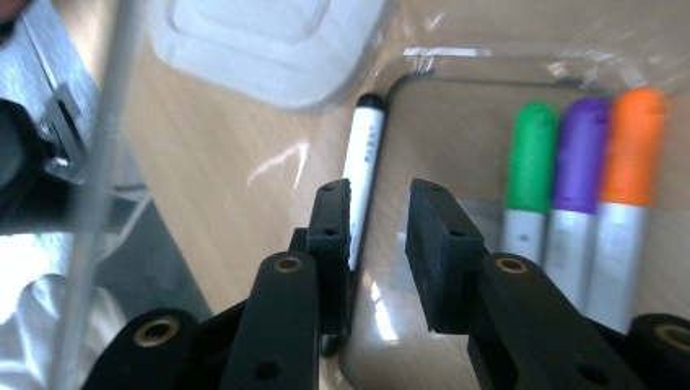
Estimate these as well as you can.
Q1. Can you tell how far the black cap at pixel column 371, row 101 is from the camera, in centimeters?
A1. 18.1 cm

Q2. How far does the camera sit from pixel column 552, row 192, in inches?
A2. 5.7 in

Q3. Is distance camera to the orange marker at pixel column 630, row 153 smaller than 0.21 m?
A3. Yes

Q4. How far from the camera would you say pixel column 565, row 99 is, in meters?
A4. 0.162 m

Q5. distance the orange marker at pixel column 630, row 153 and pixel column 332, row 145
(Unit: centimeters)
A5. 13.5 cm

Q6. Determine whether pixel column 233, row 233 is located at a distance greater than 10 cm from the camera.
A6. Yes

